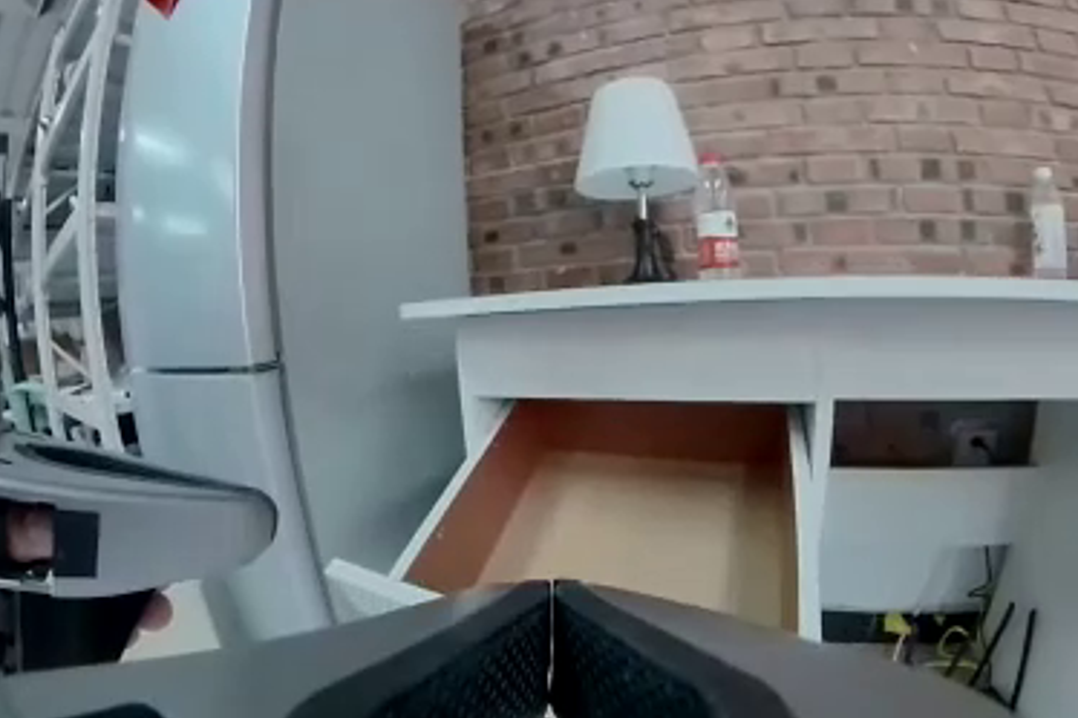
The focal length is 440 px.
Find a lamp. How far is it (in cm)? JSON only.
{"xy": [635, 154], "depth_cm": 61.2}
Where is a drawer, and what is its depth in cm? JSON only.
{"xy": [635, 500], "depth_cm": 43.8}
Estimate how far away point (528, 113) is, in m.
0.898
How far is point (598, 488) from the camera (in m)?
0.464
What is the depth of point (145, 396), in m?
0.615
